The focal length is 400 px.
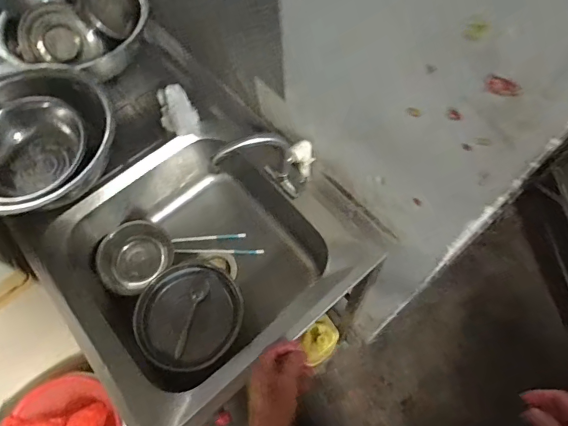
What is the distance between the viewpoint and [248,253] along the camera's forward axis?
93.3 cm

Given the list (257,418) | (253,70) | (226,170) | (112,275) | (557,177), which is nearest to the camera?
(257,418)

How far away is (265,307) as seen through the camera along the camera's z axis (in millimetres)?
863

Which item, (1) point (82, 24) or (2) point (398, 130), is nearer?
(2) point (398, 130)

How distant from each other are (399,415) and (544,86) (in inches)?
50.40

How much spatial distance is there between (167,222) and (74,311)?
342 millimetres

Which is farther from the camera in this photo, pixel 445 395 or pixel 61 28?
pixel 445 395

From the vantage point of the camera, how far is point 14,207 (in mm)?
718

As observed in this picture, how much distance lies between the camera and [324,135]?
0.696 meters

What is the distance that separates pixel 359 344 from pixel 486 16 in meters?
1.254

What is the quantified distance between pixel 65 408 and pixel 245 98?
98.5 centimetres

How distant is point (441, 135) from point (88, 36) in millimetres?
825

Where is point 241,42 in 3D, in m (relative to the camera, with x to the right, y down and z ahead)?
(-0.077, -0.312, 0.731)

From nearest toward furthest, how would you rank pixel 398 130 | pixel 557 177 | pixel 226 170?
pixel 398 130, pixel 226 170, pixel 557 177

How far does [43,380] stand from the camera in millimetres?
1133

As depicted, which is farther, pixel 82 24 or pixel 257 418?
pixel 82 24

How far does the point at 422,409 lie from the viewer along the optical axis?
1.325 m

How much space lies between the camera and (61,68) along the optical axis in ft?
2.691

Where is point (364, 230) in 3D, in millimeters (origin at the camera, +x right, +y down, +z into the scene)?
(162, 35, 799)

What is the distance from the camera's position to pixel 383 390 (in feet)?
4.484

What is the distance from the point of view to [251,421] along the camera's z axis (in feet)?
1.564

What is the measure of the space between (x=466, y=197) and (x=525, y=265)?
136.5 centimetres

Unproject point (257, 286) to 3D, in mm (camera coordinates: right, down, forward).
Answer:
(-59, 165, 895)
